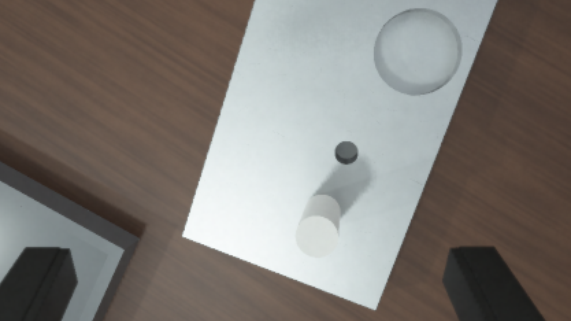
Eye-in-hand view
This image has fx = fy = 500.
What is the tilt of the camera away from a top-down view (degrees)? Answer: 11
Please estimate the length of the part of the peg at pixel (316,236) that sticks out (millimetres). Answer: 38
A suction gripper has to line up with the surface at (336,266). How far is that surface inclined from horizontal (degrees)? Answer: 0
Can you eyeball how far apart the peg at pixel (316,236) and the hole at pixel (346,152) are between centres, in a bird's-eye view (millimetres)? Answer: 29
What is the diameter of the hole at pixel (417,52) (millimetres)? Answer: 36
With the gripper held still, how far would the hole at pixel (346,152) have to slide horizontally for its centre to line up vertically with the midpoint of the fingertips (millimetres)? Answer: 22
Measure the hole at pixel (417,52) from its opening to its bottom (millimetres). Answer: 9
